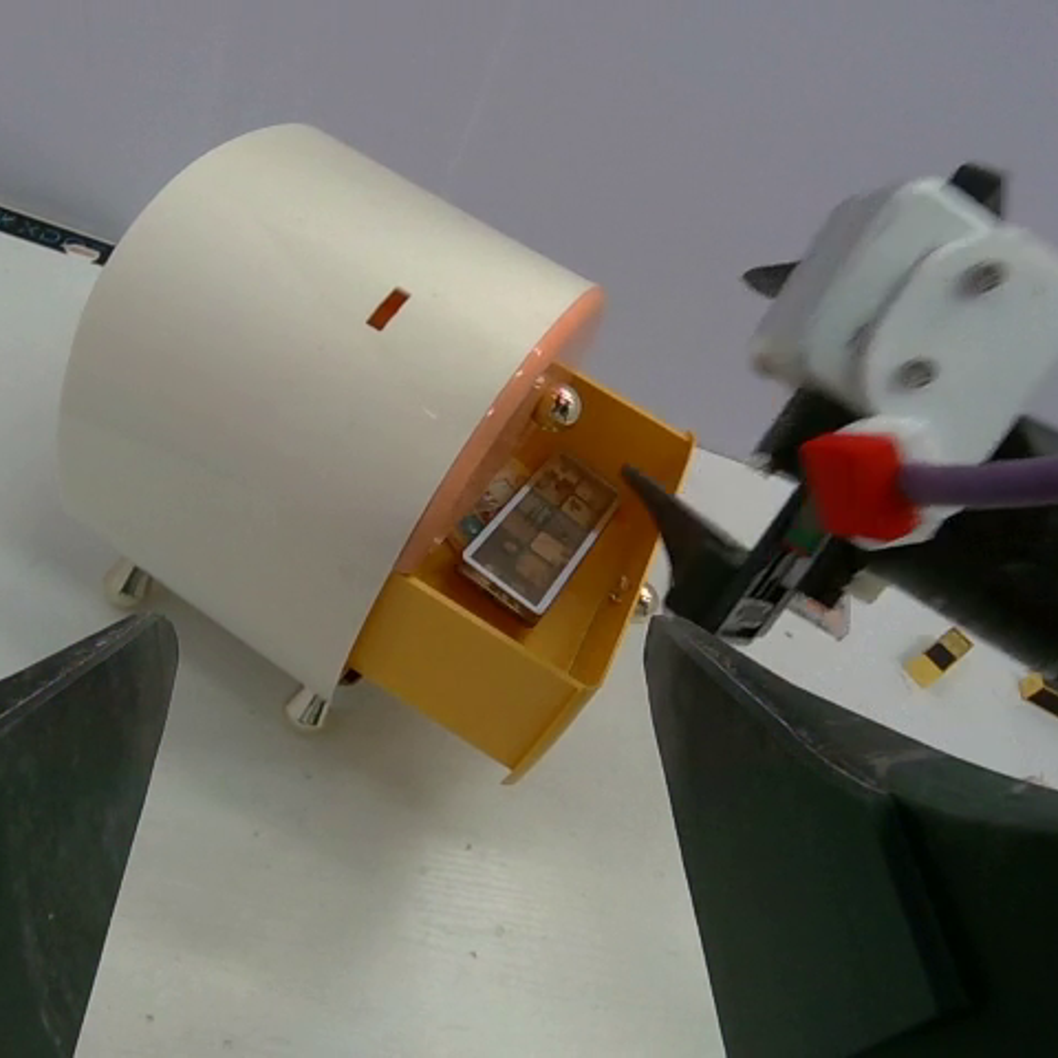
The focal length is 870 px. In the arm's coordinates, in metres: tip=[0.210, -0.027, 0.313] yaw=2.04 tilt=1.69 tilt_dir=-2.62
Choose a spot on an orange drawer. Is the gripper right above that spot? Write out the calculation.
Orange drawer: pixel (499, 684)
Spot straight below the gripper: below the picture
Offset right in the picture ~ 0.091 m
Offset up in the picture ~ 0.121 m
Picture right, in the arm's axes = (cos(yaw), sin(yaw)) = (cos(2.04), sin(2.04)) = (-0.452, 0.892)
Picture up, in the arm's axes = (-sin(yaw), cos(yaw)) = (-0.892, -0.452)
Move = offset right * picture right + offset up * picture up = 0.091 * (-0.452, 0.892) + 0.121 * (-0.892, -0.452) = (-0.149, 0.026) m
Goal = tip + move = (0.210, -0.027) + (-0.149, 0.026) = (0.061, -0.001) m
Length of the move = sqrt((-0.149)**2 + 0.026**2) = 0.151 m
Lined up (within 0.02 m)? 0.151 >= 0.02, so no
